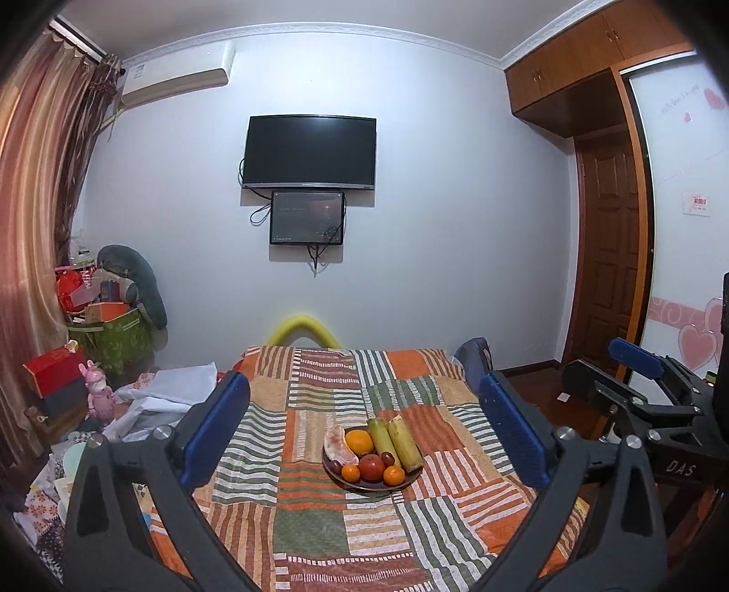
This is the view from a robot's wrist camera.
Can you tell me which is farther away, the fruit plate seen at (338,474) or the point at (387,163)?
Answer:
point at (387,163)
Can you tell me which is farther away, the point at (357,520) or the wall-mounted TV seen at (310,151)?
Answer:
wall-mounted TV seen at (310,151)
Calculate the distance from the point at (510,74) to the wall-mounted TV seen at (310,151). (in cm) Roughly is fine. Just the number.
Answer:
168
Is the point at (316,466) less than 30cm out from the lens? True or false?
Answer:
False.
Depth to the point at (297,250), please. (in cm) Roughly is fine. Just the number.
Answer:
151
